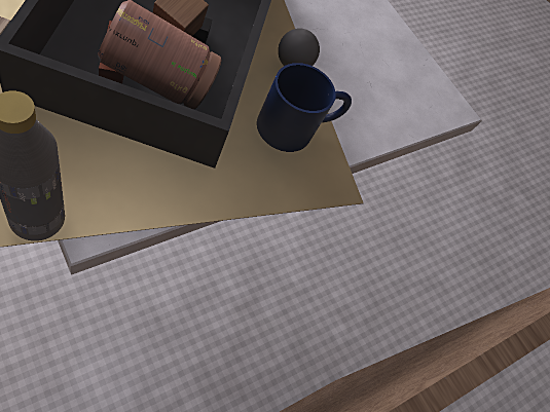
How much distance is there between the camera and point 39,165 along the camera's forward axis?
1.311ft

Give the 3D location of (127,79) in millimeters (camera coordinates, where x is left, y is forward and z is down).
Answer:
(185, 628, -159)

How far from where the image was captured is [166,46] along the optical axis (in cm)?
54.9

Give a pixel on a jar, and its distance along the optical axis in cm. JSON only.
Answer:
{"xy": [158, 55], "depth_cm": 54.8}

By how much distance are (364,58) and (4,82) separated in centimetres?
50.3

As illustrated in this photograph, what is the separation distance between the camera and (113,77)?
594 mm

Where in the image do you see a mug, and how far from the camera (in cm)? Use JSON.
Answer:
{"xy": [304, 94], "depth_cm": 66.0}

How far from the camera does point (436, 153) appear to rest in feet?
6.627

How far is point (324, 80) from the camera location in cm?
62.7

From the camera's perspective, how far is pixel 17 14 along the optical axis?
1.754ft

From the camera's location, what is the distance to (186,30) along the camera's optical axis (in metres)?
0.625

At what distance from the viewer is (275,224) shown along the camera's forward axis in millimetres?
1648

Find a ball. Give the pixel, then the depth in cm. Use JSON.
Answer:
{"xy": [298, 47], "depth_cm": 67.9}

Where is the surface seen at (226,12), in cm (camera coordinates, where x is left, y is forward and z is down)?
(7.1, 73.8, -27.9)
